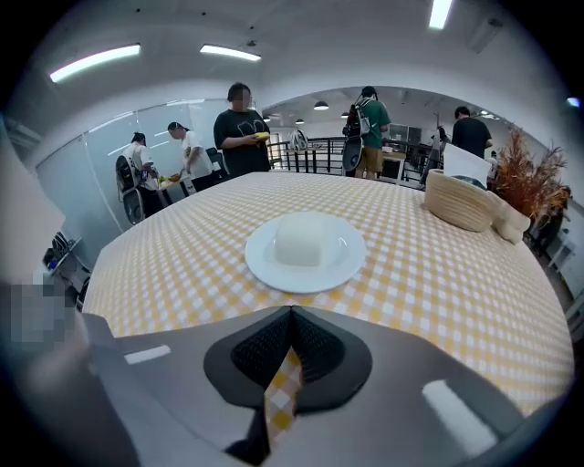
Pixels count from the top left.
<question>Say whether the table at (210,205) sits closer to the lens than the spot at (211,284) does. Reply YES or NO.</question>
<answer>NO</answer>
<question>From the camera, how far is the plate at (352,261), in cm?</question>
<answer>16.1cm</answer>
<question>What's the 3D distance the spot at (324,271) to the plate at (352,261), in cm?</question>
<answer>3.9cm</answer>
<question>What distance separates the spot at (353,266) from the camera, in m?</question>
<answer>0.154m</answer>
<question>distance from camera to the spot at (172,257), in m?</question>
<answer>0.211m</answer>
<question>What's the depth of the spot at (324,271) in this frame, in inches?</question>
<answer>6.2in</answer>
